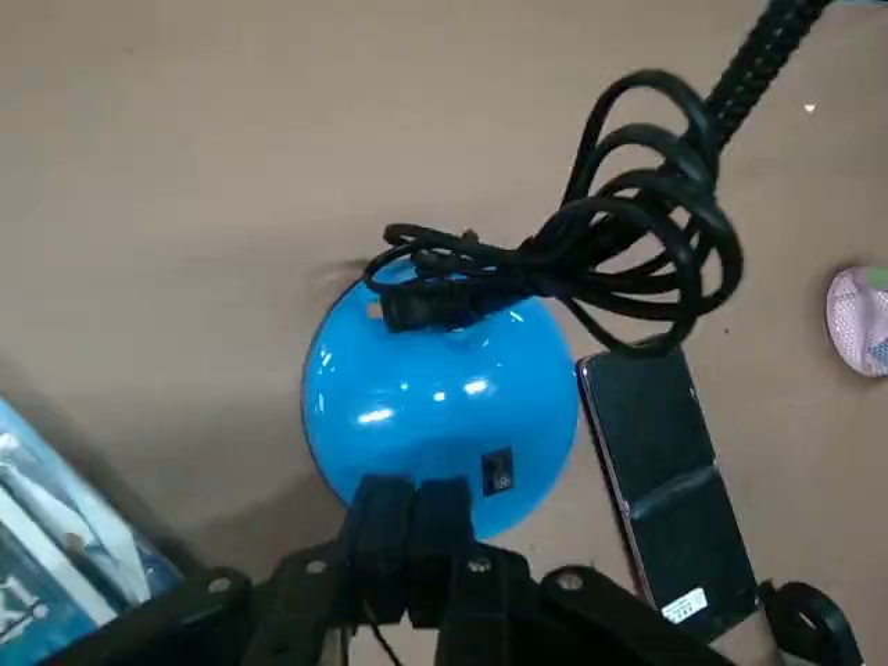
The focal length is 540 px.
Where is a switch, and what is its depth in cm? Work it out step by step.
Position in the image: (497, 469)
Endpoints: (496, 452), (498, 493)
Apparent size = sqrt((498 - 496)^2 + (493 - 452)^2) = 41 px
Physical size ≈ 1.8 cm
Distance = focal length * physical size / apparent size = 540 * 1.8 / 41 = 23.7 cm
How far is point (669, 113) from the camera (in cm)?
35.4
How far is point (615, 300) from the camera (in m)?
0.141
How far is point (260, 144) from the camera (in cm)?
24.8
